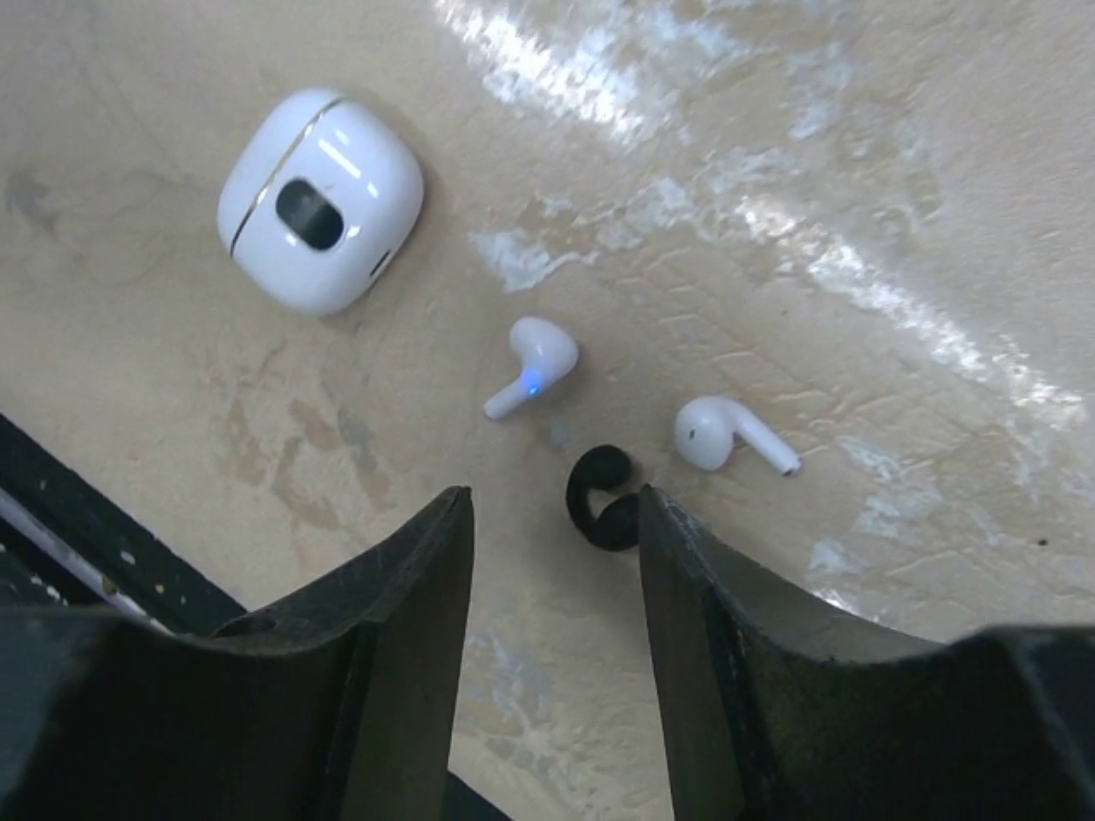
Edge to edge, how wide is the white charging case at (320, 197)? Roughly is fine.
Best guess: 0.04 metres.
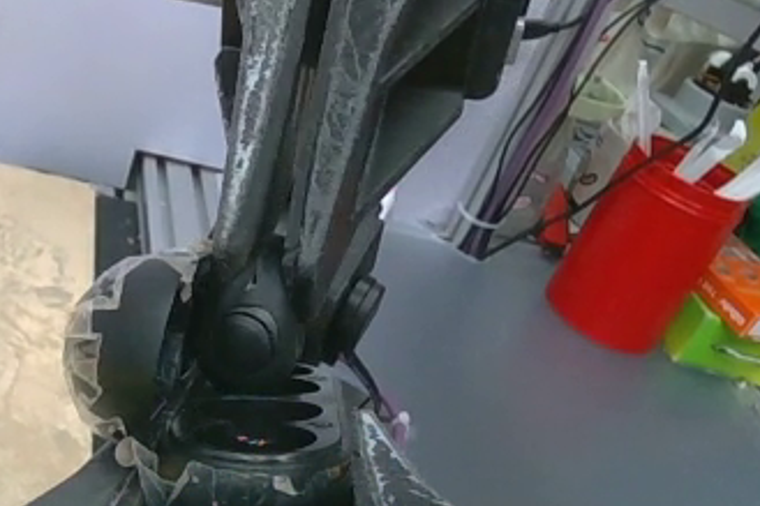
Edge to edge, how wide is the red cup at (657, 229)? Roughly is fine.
Best guess: 0.10 metres.
